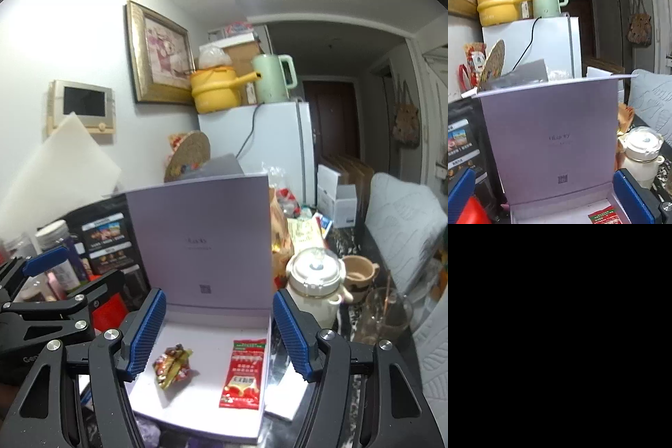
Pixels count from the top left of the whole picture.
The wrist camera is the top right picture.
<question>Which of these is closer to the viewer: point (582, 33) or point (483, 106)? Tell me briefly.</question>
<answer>Closer: point (483, 106)</answer>
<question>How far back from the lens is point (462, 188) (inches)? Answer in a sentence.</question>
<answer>It's 3.5 in away.</answer>
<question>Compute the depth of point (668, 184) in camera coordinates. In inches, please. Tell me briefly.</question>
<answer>14.3 in, roughly.</answer>
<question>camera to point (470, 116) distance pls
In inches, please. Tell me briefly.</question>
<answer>About 10.5 in from the camera.</answer>
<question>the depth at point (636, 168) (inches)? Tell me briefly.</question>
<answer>12.9 in, roughly.</answer>
